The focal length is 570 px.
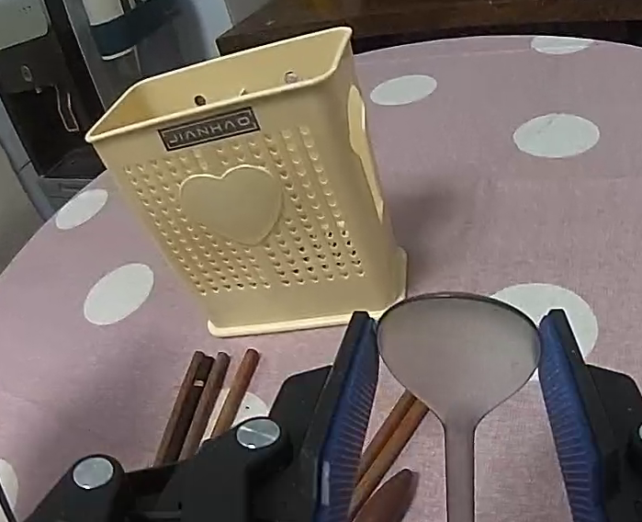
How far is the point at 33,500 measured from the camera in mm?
306

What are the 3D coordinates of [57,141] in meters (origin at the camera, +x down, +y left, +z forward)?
(-0.228, 0.576, 1.099)

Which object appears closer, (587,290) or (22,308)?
(587,290)

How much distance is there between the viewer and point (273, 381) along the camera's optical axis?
32.4 cm

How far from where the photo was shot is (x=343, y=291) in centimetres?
32.5

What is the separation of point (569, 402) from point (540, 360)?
0.027 metres

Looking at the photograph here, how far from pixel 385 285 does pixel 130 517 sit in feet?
0.841

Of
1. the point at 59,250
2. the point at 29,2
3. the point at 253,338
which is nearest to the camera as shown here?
the point at 253,338

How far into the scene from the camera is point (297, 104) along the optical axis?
243 mm

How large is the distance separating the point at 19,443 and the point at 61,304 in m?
0.144

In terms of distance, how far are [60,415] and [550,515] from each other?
0.314 meters

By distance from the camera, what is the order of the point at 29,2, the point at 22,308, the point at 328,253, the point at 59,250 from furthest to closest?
the point at 29,2, the point at 59,250, the point at 22,308, the point at 328,253

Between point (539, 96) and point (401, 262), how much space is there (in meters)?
0.235

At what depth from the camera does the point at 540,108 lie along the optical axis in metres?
0.451

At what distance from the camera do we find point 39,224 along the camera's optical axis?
122.1cm

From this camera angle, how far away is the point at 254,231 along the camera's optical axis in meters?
0.300

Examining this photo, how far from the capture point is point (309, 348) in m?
0.334

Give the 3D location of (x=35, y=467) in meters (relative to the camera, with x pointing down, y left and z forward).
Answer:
(0.140, 0.198, 0.327)

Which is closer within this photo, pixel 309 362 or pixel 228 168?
pixel 228 168

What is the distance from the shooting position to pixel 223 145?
265 mm

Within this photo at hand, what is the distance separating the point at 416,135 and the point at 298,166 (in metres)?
0.240

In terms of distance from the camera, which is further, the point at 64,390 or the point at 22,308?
the point at 22,308

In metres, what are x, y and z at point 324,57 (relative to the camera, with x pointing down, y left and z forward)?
(-0.108, 0.001, 0.290)
